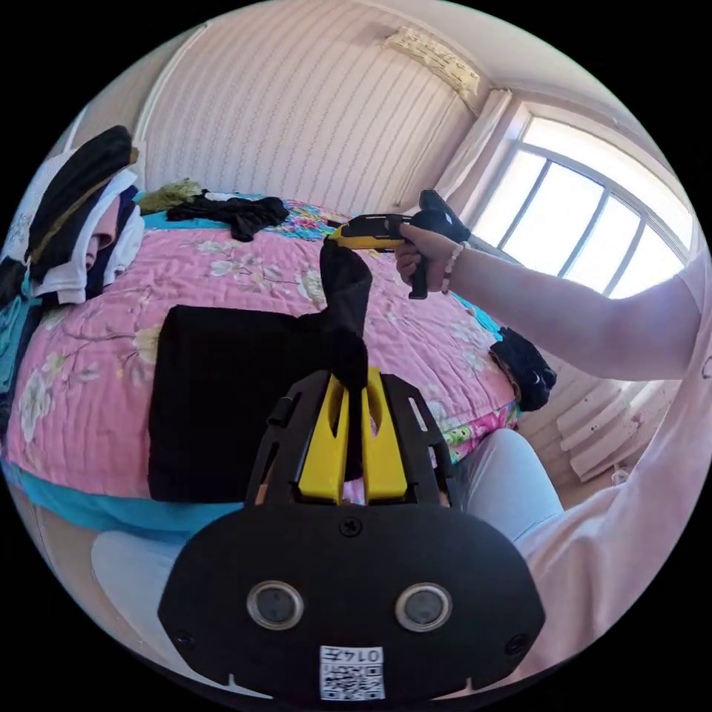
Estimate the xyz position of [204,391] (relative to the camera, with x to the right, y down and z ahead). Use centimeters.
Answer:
(-19.2, 3.4, 21.6)

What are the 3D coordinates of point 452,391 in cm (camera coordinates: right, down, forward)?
(20.6, 6.0, 43.1)

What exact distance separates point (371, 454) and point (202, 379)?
0.836ft

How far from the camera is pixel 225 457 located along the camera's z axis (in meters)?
0.190

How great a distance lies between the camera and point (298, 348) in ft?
1.086

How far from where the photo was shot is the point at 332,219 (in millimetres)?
1260

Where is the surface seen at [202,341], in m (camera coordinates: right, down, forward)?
(-0.224, -0.032, 0.250)

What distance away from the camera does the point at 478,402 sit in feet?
1.494

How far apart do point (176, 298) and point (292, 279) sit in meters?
0.291

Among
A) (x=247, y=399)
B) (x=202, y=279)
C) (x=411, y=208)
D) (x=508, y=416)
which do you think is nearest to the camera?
(x=247, y=399)

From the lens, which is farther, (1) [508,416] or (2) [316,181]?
(2) [316,181]

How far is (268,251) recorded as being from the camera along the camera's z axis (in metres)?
0.551

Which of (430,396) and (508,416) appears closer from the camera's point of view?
(430,396)

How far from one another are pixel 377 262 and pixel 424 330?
0.472 meters

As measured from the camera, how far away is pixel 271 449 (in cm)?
7.2

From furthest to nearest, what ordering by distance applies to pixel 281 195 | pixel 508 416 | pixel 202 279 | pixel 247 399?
pixel 281 195
pixel 508 416
pixel 202 279
pixel 247 399

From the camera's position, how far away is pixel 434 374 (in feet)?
1.456

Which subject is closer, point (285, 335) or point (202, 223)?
point (285, 335)

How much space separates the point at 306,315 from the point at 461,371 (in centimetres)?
39.7

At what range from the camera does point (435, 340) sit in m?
0.559

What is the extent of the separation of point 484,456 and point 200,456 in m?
0.524

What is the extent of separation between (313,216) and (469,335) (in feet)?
3.805

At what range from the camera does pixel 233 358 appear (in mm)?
265
